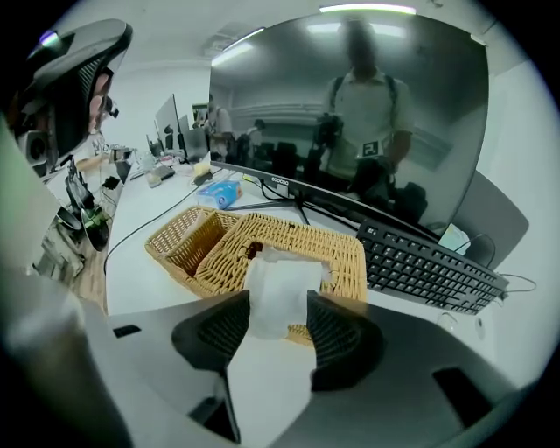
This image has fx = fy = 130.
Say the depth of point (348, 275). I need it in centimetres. About 12.9 centimetres.
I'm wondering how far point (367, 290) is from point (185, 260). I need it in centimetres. Roughly 31.7 centimetres in a straight line.
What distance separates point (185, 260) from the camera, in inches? Close to 7.3 inches.
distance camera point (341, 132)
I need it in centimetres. It's about 16.6 centimetres away.
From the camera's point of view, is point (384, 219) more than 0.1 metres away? Yes.
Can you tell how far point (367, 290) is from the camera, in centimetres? The camera is 19.8 centimetres from point (367, 290).
